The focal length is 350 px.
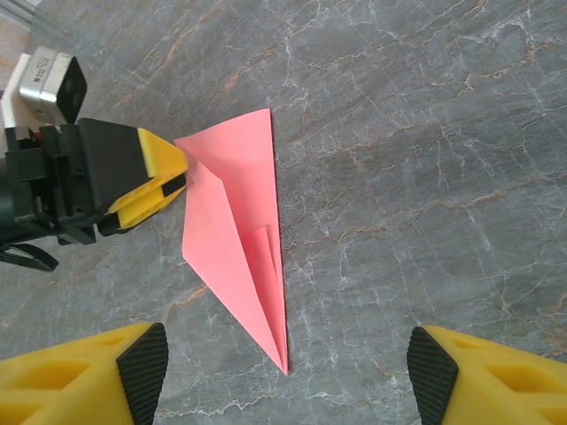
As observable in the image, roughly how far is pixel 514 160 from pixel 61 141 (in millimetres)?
258

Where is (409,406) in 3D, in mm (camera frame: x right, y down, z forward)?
(62, 100, 174)

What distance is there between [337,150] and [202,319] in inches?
6.29

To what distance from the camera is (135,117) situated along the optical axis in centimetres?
37.7

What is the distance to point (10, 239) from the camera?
0.701 feet

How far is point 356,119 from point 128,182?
15.1 cm

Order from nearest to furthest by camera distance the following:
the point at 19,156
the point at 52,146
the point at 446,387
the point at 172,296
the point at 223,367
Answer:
1. the point at 446,387
2. the point at 19,156
3. the point at 52,146
4. the point at 223,367
5. the point at 172,296

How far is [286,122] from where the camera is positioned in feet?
0.853

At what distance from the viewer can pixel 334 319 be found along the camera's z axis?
0.676 feet

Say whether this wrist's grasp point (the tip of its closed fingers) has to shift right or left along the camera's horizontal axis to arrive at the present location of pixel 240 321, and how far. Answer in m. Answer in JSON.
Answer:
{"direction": "left", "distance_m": 0.033}

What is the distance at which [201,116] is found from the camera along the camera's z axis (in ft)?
1.037

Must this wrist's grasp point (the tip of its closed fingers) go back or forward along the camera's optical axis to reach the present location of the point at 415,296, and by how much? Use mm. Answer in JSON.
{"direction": "forward", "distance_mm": 91}

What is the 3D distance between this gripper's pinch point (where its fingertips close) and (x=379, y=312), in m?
0.114

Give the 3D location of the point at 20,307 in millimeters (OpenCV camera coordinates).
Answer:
(-330, 122, 425)

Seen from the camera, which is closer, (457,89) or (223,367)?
(457,89)

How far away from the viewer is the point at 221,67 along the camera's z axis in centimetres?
31.6

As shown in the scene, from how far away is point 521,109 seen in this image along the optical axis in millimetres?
177

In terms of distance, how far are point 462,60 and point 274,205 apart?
0.147m

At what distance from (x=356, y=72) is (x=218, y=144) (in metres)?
0.127

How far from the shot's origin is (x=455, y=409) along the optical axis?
6.9 centimetres

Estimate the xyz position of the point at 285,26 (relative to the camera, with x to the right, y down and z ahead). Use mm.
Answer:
(-1, -151, 284)

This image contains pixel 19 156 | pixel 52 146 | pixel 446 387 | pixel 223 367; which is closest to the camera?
pixel 446 387

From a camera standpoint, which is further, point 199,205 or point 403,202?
point 199,205

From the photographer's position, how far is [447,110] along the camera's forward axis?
7.77 inches

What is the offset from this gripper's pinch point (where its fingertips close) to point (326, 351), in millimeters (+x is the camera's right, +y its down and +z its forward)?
(23, 49, 111)

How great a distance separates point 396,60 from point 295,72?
7.9cm

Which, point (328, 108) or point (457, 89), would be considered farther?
point (328, 108)
